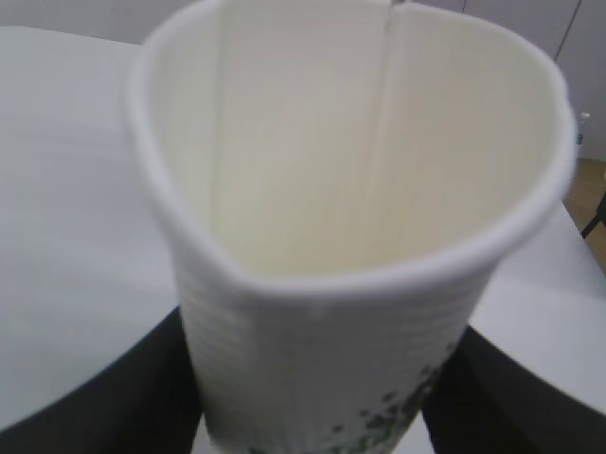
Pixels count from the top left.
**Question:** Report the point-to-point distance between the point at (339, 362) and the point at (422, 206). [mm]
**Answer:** ~66 mm

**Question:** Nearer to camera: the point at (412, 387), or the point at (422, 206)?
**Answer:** the point at (412, 387)

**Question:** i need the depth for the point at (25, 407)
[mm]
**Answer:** ~180 mm

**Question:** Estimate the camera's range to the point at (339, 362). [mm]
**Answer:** ~64 mm

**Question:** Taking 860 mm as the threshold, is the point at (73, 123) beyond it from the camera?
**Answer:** no

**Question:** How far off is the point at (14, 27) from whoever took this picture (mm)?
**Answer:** ~539 mm

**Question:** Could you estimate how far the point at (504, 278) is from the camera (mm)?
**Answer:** ~278 mm

